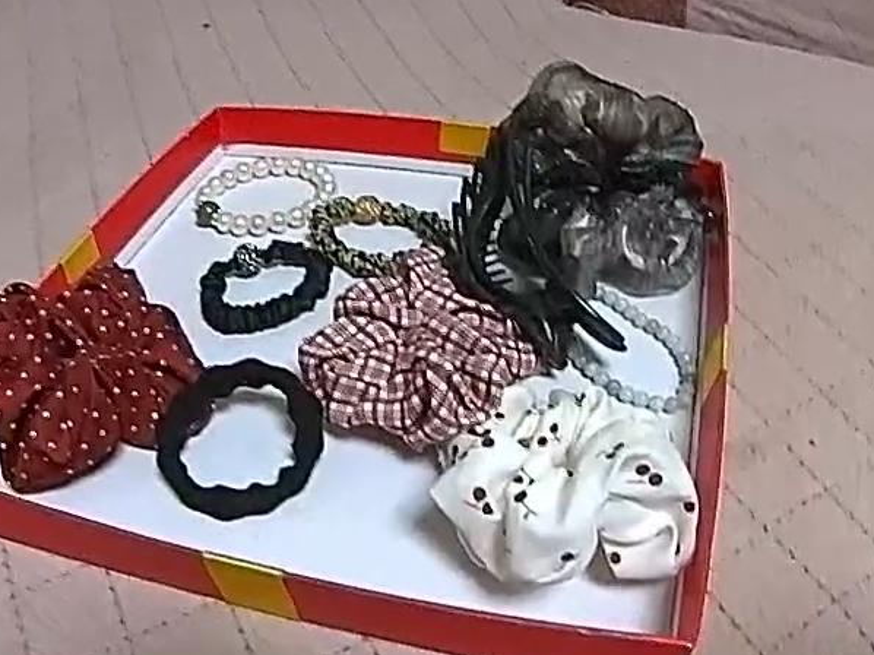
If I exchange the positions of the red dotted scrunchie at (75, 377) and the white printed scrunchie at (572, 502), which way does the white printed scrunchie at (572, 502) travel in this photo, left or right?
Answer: left
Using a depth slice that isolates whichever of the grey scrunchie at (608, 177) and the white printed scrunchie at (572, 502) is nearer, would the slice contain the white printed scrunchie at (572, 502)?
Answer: yes
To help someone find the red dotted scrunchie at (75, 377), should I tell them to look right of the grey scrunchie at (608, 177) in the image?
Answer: no
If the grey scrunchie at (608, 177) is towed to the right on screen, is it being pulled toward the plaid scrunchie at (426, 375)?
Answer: no
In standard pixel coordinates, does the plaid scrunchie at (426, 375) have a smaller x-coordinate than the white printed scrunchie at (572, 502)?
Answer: yes
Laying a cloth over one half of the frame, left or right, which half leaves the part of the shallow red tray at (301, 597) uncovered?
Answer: right
